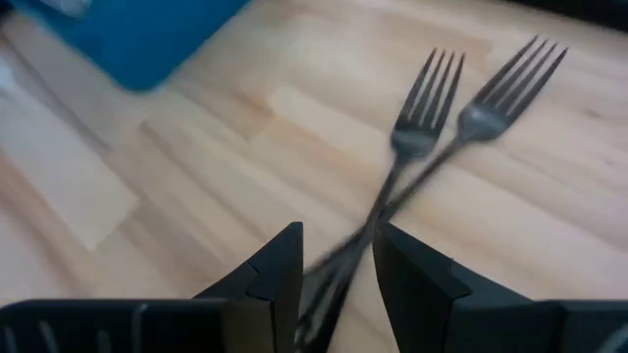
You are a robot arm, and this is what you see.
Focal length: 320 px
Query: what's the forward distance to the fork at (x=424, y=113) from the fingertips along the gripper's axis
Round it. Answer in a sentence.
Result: The forward distance from the fingertips along the approach axis to the fork at (x=424, y=113) is 4 inches.
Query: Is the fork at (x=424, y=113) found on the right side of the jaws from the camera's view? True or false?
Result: True
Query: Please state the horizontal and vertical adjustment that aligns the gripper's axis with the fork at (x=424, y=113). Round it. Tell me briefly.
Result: Go 2 inches to the right and 1 inch up.
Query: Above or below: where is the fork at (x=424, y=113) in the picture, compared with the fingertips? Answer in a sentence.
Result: The fork at (x=424, y=113) appears above the fingertips in the picture.
